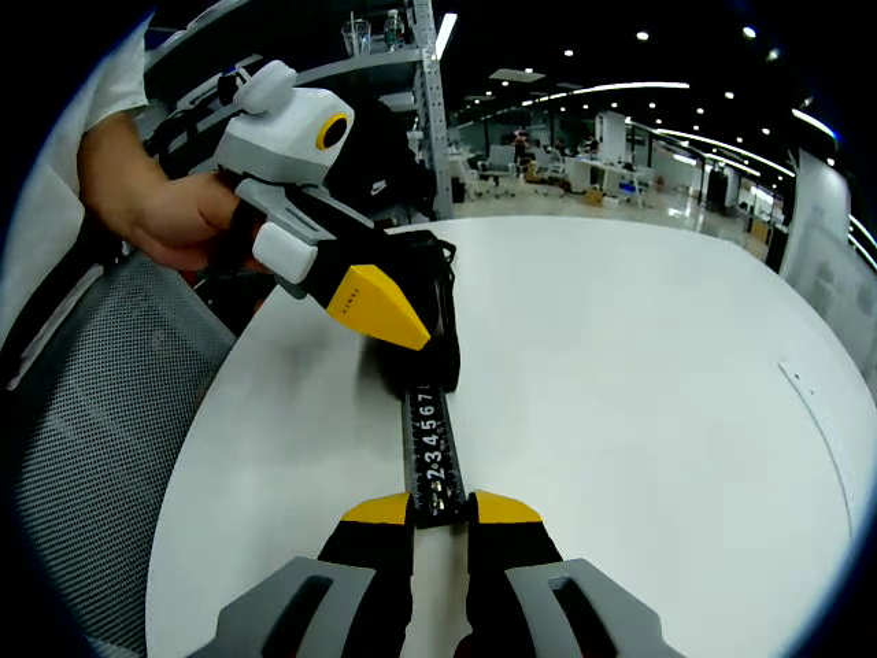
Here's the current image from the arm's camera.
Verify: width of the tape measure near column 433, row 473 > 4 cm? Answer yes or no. no
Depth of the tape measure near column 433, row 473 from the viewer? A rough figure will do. I'd estimate 12 cm.
